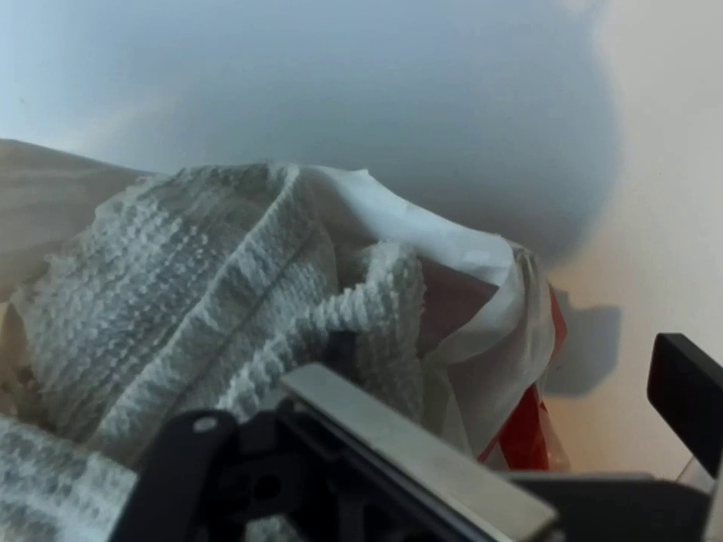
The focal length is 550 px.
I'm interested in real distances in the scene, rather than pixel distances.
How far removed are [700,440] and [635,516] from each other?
6.3 centimetres

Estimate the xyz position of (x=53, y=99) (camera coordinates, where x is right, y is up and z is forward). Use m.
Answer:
(-0.122, 0.068, 0.229)

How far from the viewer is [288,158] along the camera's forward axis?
0.754 feet

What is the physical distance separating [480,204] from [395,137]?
0.045 metres

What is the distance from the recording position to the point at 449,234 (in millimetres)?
174

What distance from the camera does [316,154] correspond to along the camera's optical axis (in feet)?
0.750

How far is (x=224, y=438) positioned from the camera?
0.332 feet

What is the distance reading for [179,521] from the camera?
0.082 meters

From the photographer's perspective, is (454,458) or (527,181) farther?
(527,181)

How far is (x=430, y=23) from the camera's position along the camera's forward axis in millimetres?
214

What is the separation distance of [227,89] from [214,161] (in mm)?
29

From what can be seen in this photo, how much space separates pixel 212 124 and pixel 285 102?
0.031 meters

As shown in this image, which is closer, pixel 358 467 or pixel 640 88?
pixel 358 467

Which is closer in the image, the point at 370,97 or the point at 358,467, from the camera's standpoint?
the point at 358,467

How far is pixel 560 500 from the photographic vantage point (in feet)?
0.277

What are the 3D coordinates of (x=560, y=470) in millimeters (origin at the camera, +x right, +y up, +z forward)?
(96, -96, 258)

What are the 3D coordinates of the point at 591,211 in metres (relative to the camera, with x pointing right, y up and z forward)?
(0.098, 0.025, 0.228)

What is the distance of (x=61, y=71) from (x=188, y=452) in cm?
19.0

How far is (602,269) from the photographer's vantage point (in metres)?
0.234

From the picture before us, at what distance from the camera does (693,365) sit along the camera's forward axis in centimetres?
13.4

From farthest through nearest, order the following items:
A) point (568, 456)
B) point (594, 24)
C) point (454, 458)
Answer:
point (568, 456) > point (594, 24) > point (454, 458)

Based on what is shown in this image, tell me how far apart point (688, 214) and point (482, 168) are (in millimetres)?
91

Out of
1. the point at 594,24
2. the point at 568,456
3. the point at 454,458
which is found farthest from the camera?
the point at 568,456
